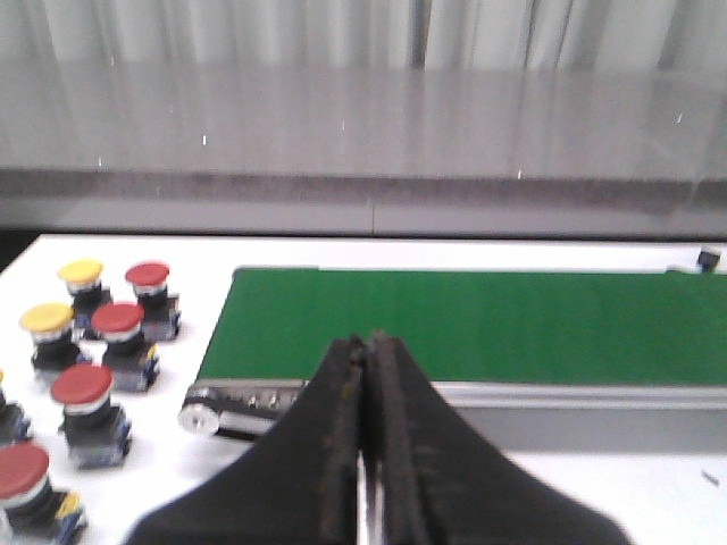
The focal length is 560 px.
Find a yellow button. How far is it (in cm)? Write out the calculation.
Location: (43, 318)
Edges: (21, 317), (70, 317)
Span in pixels = 70 - 21 = 49 px
Actual span ~ 3.7 cm
Distance = focal length * actual span / span in pixels = 560 * 3.7 / 49 = 42.3 cm
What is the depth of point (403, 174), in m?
0.652
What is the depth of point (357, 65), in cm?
109.2
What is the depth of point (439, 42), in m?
1.060
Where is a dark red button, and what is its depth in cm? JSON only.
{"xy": [24, 460], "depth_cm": 32.1}
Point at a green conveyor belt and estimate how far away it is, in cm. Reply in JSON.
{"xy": [543, 328], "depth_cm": 44.1}
